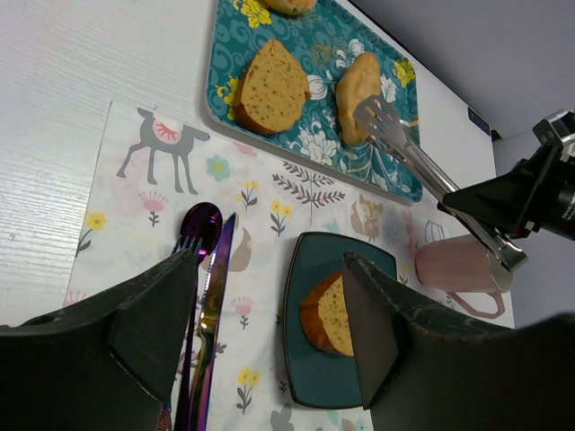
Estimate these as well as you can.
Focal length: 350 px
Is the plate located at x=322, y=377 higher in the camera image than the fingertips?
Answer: No.
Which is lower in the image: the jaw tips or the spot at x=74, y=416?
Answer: In the image, the spot at x=74, y=416 appears lower than the jaw tips.
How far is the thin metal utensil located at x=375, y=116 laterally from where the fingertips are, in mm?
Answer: Around 120 millimeters to the right.
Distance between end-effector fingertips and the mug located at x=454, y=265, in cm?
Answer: 41 centimeters, roughly.
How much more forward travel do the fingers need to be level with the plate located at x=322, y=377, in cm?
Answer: About 2 centimeters, forward only.
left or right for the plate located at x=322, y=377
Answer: I'm going with right.
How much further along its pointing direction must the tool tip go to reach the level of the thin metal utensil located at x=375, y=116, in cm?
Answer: Still 29 centimeters.
